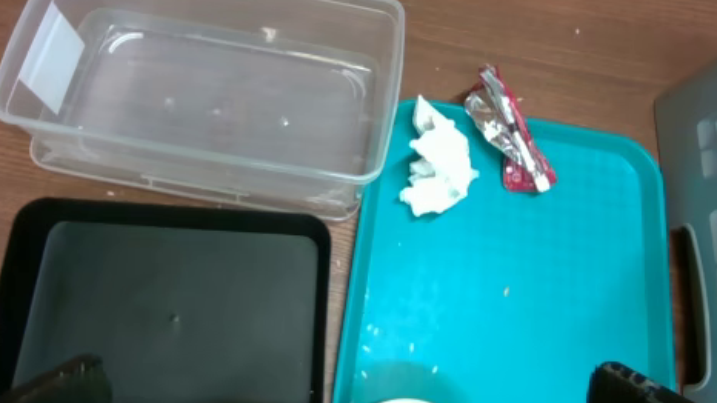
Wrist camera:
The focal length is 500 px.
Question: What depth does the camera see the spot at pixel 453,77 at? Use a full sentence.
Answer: The range from the camera to the spot at pixel 453,77 is 552 mm.

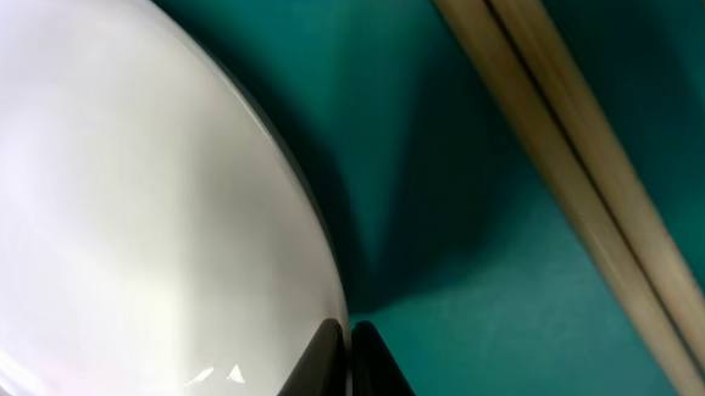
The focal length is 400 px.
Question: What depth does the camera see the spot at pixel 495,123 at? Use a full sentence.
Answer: The range from the camera to the spot at pixel 495,123 is 82 mm.

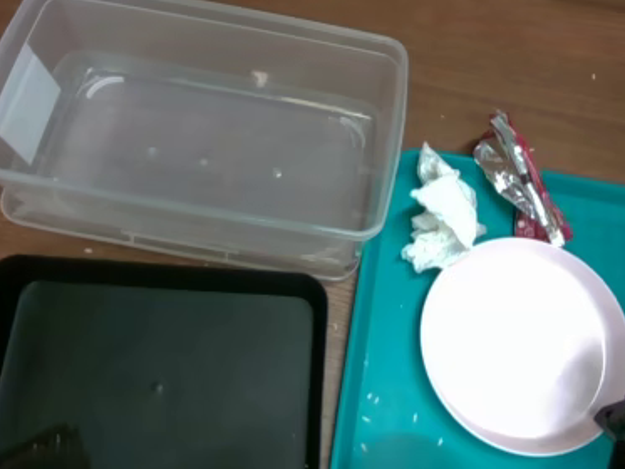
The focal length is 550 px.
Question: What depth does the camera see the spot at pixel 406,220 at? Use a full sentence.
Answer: The range from the camera to the spot at pixel 406,220 is 502 mm.

